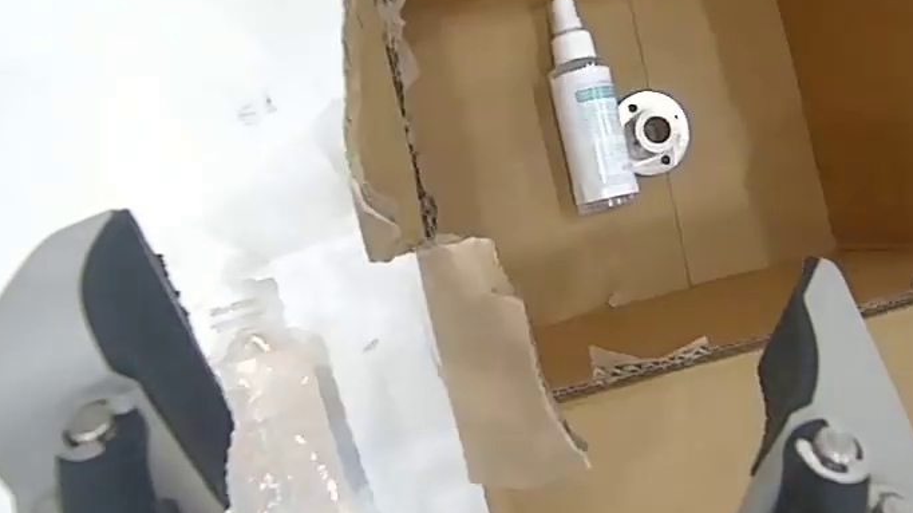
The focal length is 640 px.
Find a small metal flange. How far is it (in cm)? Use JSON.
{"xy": [653, 130], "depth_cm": 42.0}
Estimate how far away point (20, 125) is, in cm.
38.4
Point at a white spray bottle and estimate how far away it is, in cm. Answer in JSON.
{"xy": [591, 109], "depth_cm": 39.0}
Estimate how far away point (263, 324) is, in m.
0.393
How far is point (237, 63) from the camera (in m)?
0.404
